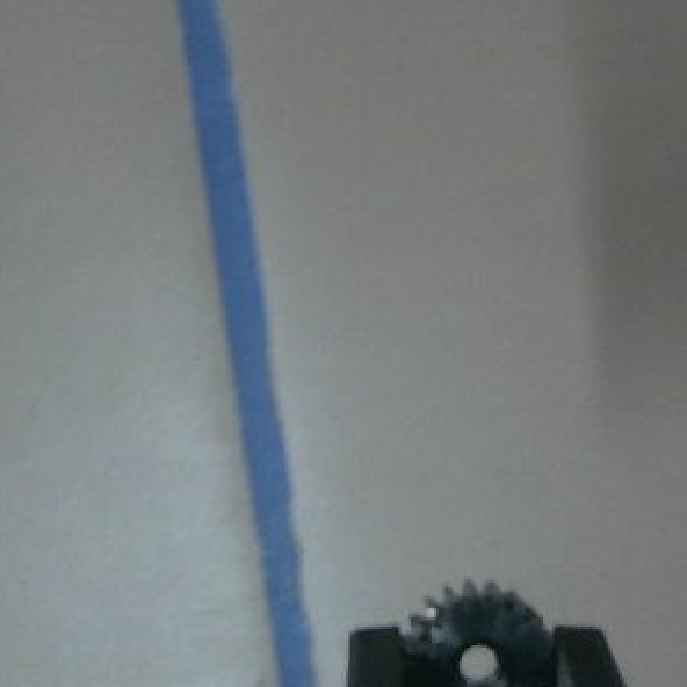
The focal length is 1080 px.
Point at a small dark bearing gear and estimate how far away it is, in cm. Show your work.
Location: (476, 646)
Edges: (409, 666), (553, 666)
Span in pixels = 553 - 409 = 144 px
Physical span ≈ 2.0 cm
Distance = focal length · physical span / span in pixels = 1080 · 2.0 / 144 = 15.0 cm
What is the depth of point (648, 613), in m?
0.245
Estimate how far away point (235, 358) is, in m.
0.247
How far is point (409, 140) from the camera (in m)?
0.235
